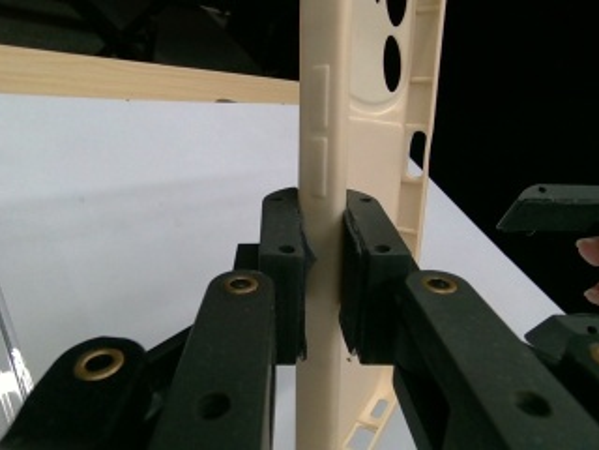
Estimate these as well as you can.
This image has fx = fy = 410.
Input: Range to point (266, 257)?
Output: ~8.0 centimetres.
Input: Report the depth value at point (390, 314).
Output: ~8.2 centimetres.
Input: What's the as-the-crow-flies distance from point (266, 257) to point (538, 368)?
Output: ~4.8 centimetres.
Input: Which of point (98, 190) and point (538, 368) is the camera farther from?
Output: Point (98, 190).
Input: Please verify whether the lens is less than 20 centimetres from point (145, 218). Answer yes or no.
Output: No.
